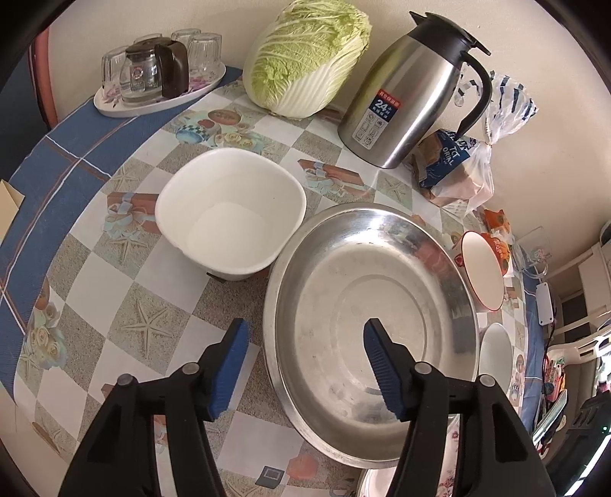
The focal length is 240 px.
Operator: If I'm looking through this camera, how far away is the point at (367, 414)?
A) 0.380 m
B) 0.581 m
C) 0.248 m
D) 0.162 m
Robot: D
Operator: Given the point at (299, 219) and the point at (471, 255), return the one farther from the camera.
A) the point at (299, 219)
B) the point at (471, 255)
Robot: B
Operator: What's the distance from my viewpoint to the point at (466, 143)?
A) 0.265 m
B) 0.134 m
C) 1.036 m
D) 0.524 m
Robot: A
